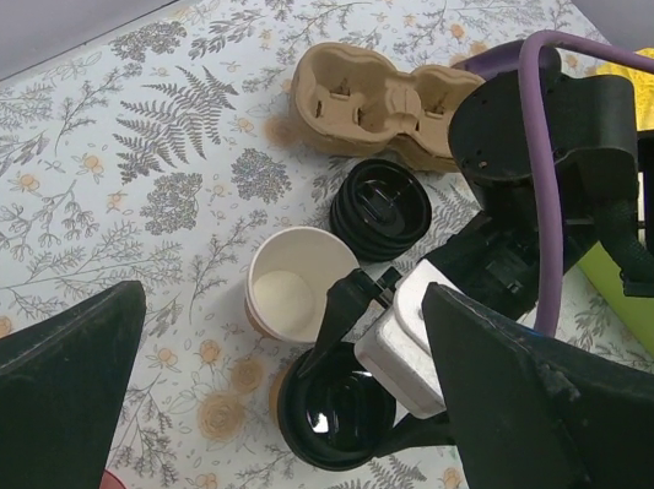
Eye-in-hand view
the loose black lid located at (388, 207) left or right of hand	right
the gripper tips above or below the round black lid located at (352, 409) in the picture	above
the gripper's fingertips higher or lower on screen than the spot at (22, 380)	higher
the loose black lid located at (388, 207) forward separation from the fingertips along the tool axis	23.5 centimeters
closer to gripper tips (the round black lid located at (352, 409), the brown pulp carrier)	the round black lid
